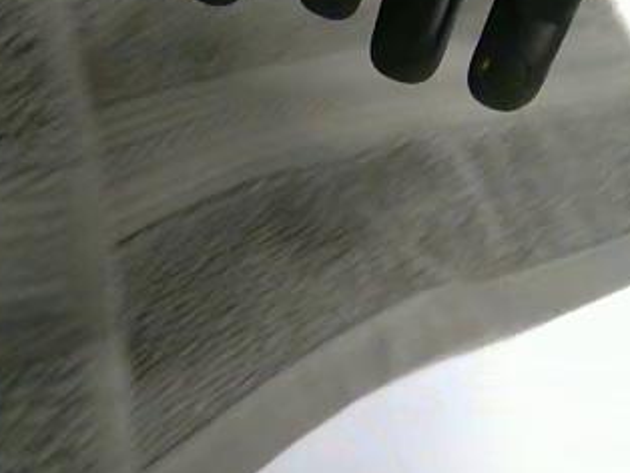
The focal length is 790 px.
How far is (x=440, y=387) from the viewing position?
0.241 meters

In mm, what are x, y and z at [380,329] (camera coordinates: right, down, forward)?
(18, 27, 235)

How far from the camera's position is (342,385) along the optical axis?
0.222 metres

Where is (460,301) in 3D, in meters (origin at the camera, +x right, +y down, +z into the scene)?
(0.045, 0.020, 0.257)

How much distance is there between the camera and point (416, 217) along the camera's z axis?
0.847ft

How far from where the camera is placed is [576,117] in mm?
327

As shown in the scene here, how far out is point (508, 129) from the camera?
0.299 metres

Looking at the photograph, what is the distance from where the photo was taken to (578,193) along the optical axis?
311 millimetres

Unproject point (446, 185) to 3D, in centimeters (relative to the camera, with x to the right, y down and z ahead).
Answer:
(4.3, -1.7, 27.0)

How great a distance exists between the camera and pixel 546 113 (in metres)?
0.316

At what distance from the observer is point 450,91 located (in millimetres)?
289

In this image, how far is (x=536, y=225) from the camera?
11.41 inches
